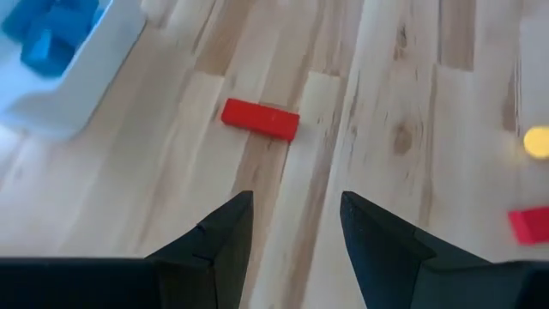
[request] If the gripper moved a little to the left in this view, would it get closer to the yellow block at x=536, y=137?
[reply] No.
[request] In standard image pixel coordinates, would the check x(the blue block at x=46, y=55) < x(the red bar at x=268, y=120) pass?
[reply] Yes.
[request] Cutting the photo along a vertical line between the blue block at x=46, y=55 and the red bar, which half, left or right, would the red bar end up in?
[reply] Right.
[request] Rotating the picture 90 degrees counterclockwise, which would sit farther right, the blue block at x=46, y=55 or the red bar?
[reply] The red bar.
